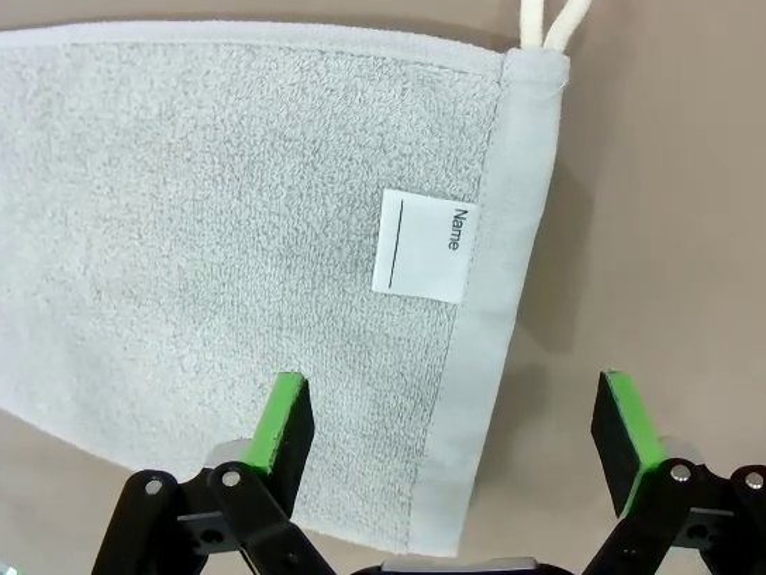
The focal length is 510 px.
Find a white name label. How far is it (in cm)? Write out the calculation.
Position in the image: (420, 265)
Edges: (416, 297), (431, 196)
Span in pixels = sqrt((431 - 416)^2 + (297 - 196)^2) = 102 px
Physical span ≈ 3.2 cm
Distance from the camera = focal length * physical span / span in pixels = 510 * 3.2 / 102 = 16.0 cm
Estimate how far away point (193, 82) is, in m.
0.138
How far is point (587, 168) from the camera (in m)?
0.141
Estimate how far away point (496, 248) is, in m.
0.150
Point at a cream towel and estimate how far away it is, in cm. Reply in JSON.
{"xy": [227, 223], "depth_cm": 15.3}
